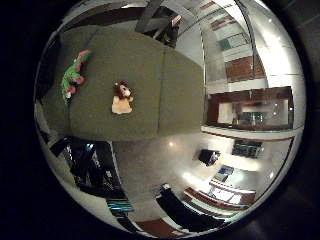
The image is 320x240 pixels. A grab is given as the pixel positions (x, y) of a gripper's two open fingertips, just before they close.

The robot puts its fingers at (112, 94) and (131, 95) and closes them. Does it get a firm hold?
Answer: Yes

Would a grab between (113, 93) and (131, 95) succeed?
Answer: Yes

